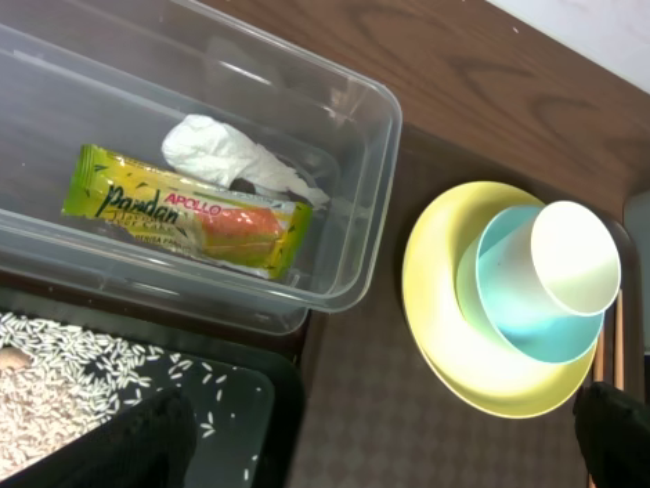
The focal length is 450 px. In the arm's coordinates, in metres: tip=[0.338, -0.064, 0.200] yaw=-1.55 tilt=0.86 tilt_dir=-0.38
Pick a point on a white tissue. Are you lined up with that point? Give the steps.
White tissue: at (235, 156)
Where the gripper would land if lowered vertically: (240, 399)
Gap right in the picture ≈ -0.022 m
Gap up in the picture ≈ 0.145 m
Picture right, in the arm's axes = (cos(yaw), sin(yaw)) = (cos(-1.55), sin(-1.55)) = (0.021, -1.000)
Picture up, in the arm's axes = (-sin(yaw), cos(yaw)) = (1.000, 0.021)
Move = gap right × picture right + gap up × picture up = -0.022 × (0.021, -1.000) + 0.145 × (1.000, 0.021) = (0.145, 0.025) m
Target = tip + move = (0.338, -0.064) + (0.145, 0.025) = (0.483, -0.039) m
Distance to move = √(0.145² + 0.025²) = 0.147 m
Lined up (within 0.02 m)? 0.147 ≥ 0.02, so no
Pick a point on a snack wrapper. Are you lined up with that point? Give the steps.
Snack wrapper: at (186, 208)
Where the gripper would land if lowered vertically: (240, 399)
Gap right in the picture ≈ -0.047 m
Gap up in the picture ≈ 0.109 m
Picture right, in the arm's axes = (cos(yaw), sin(yaw)) = (cos(-1.55), sin(-1.55)) = (0.021, -1.000)
Picture up, in the arm's axes = (-sin(yaw), cos(yaw)) = (1.000, 0.021)
Move = gap right × picture right + gap up × picture up = -0.047 × (0.021, -1.000) + 0.109 × (1.000, 0.021) = (0.108, 0.049) m
Target = tip + move = (0.338, -0.064) + (0.108, 0.049) = (0.446, -0.015) m
Distance to move = √(0.108² + 0.049²) = 0.119 m
Lined up (within 0.02 m)? 0.119 ≥ 0.02, so no
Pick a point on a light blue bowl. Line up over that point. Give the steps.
Light blue bowl: at (534, 338)
Where the gripper would land if lowered vertically: (240, 399)
Gap right in the picture ≈ 0.201 m
Gap up in the picture ≈ 0.046 m
Picture right, in the arm's axes = (cos(yaw), sin(yaw)) = (cos(-1.55), sin(-1.55)) = (0.021, -1.000)
Picture up, in the arm's axes = (-sin(yaw), cos(yaw)) = (1.000, 0.021)
Move = gap right × picture right + gap up × picture up = 0.201 × (0.021, -1.000) + 0.046 × (1.000, 0.021) = (0.050, -0.200) m
Target = tip + move = (0.338, -0.064) + (0.050, -0.200) = (0.388, -0.264) m
Distance to move = √(0.050² + (-0.200)²) = 0.206 m
Already lined up (within 0.02 m)? 0.206 ≥ 0.02, so no
